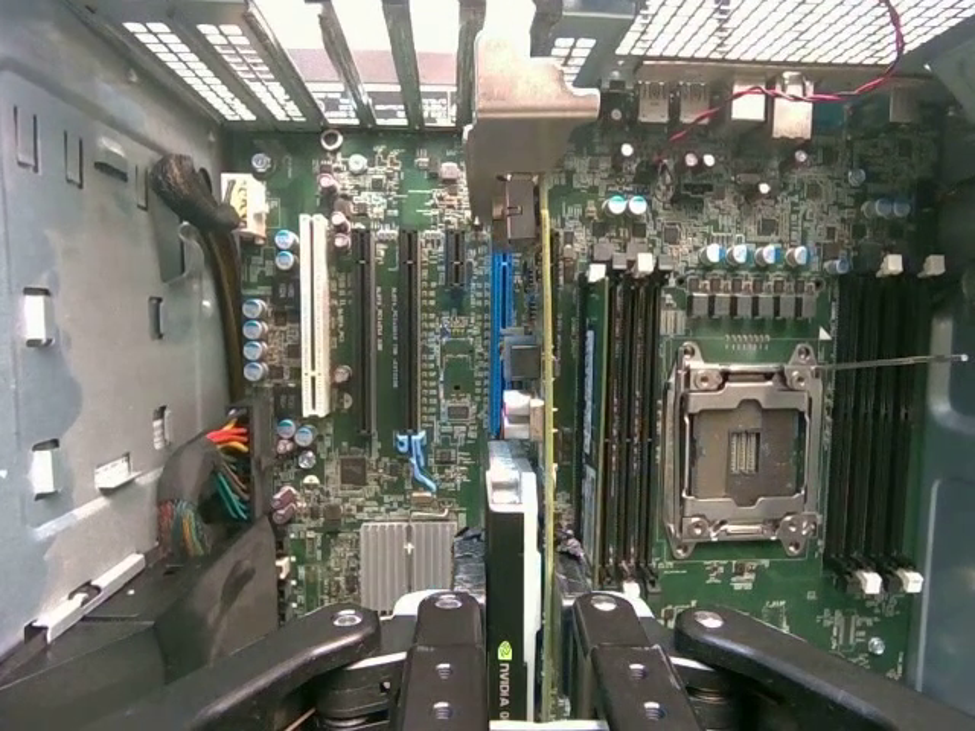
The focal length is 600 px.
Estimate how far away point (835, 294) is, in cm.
28.0
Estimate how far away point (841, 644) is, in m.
0.296
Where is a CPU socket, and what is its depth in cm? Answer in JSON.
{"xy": [742, 422], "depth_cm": 28.0}
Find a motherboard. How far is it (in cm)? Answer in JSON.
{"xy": [733, 262], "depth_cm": 27.3}
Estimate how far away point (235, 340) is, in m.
0.263
